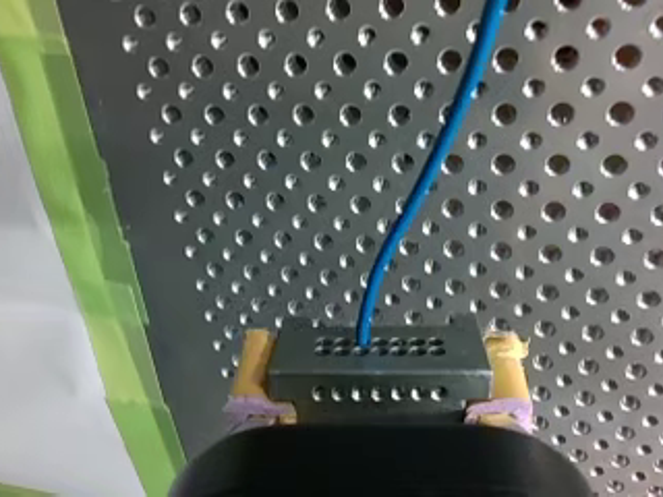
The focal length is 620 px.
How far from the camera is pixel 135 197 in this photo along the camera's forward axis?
30.5cm

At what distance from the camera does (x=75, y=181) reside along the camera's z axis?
0.31 metres

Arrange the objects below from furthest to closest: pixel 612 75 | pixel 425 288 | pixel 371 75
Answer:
pixel 425 288
pixel 371 75
pixel 612 75

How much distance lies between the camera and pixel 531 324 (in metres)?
0.28

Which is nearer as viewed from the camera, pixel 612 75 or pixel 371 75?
pixel 612 75

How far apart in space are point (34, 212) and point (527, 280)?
24.8 cm

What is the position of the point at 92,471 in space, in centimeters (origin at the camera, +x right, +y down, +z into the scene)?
(-16.9, 15.8, 45.3)

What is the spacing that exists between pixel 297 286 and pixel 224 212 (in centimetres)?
4.9

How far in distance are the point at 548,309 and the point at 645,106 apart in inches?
3.75

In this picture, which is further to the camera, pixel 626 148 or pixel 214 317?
pixel 214 317

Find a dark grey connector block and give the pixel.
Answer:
(378, 359)

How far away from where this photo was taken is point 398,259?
278mm

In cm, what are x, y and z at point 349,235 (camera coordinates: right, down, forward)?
(0.8, -0.6, 28.0)

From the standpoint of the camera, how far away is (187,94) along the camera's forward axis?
27.0 cm

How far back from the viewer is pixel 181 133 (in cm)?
27.8

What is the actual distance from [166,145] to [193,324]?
4.06 inches

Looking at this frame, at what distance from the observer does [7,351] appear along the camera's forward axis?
16.03 inches

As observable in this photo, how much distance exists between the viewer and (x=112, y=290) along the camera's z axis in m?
0.34

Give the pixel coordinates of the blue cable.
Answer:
[419, 187]
